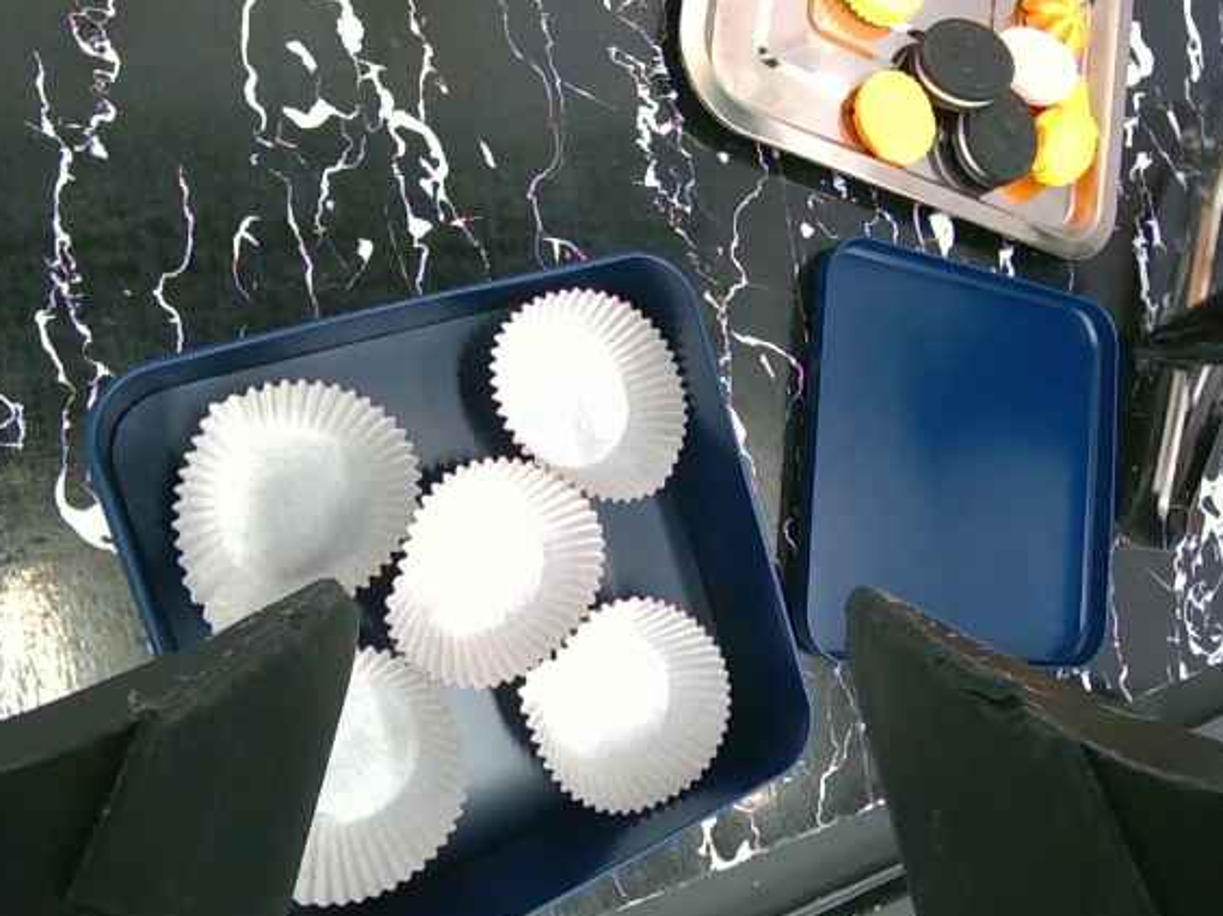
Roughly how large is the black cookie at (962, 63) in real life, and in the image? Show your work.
Real size ≈ 4.4 cm
Edge pixels: (931, 27), (993, 99)
Size in the image = √((993 - 931)² + (99 - 27)²) = 95 px
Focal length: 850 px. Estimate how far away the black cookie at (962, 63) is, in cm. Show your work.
Depth = focal length · real size / size in the image = 850 · 4.4 / 95 = 39.4 cm
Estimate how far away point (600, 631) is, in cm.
29.5
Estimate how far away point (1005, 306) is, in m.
0.415
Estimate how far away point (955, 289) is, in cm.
40.2
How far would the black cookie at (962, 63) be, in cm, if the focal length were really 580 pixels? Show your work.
Depth = focal length · real size / size in the image = 580 · 4.4 / 95 = 26.9 cm
